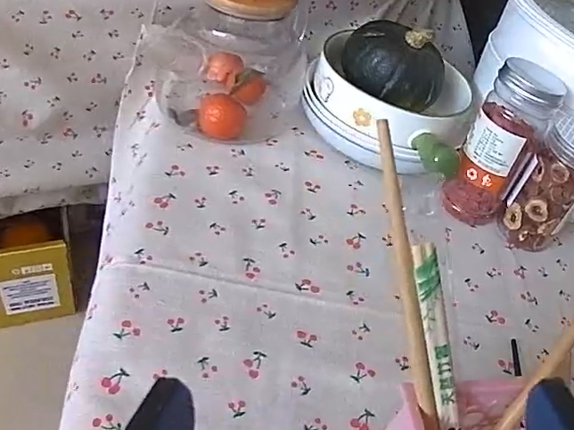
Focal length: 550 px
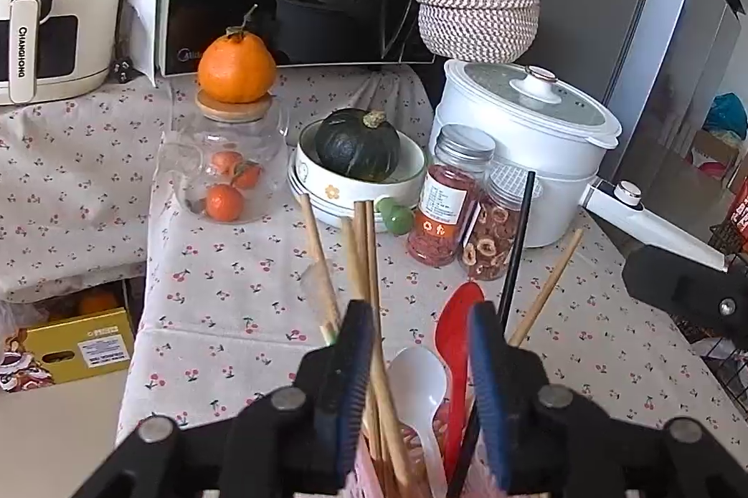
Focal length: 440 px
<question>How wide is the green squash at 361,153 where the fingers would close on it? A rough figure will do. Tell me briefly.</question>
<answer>Maybe 0.10 m.</answer>
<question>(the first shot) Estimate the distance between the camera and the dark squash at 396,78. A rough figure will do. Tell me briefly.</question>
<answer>Close to 0.46 m.</answer>
